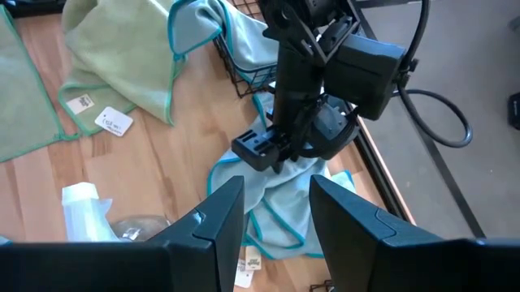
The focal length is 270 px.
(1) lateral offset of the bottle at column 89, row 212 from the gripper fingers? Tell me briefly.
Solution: It comes to 11.3 centimeters to the left.
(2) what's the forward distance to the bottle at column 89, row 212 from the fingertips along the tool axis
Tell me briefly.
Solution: 3.7 centimeters or so.
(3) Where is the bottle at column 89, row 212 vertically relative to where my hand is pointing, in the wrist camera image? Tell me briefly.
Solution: Target offset 3.8 centimeters down.
